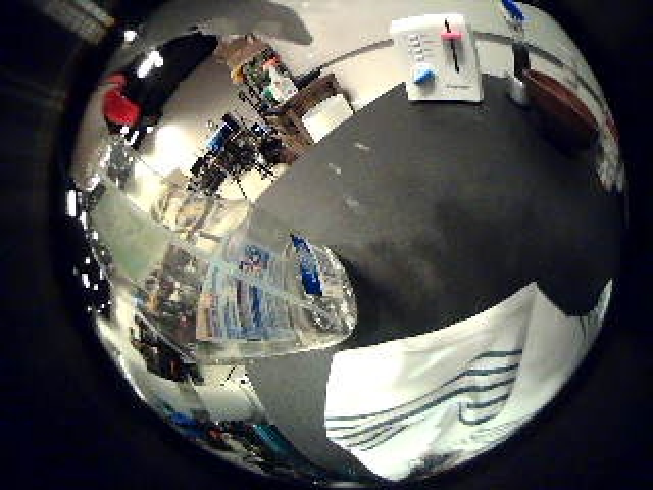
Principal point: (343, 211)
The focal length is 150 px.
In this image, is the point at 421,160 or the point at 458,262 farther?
the point at 421,160

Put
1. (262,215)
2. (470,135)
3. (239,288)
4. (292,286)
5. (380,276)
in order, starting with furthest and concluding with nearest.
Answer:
(470,135), (380,276), (262,215), (292,286), (239,288)

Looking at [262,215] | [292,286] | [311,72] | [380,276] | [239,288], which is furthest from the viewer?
[311,72]

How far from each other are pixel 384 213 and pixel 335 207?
0.074 meters

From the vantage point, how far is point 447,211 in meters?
0.146

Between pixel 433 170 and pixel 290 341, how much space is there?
222mm

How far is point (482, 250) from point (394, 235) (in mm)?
90

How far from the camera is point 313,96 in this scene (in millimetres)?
856

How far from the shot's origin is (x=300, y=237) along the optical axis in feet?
0.381

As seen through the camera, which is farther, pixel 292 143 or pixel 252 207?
pixel 292 143

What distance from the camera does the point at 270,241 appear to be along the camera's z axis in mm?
84

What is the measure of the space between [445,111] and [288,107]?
36.24 inches

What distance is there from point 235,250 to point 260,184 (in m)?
2.872

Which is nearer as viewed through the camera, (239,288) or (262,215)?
(239,288)

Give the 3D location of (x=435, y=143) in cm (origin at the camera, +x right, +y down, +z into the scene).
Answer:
(13.3, -9.6, 20.3)

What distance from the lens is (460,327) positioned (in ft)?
0.266

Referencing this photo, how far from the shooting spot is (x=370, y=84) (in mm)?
761

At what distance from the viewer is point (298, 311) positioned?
0.232ft

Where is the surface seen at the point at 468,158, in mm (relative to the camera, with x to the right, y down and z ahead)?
(161, -66, 166)

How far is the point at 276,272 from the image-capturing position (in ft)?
0.239

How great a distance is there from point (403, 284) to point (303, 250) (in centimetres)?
9.7

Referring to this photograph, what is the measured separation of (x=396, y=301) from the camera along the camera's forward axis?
0.405 feet

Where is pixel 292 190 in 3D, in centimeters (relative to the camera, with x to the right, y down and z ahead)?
(-11.1, -3.3, 29.6)
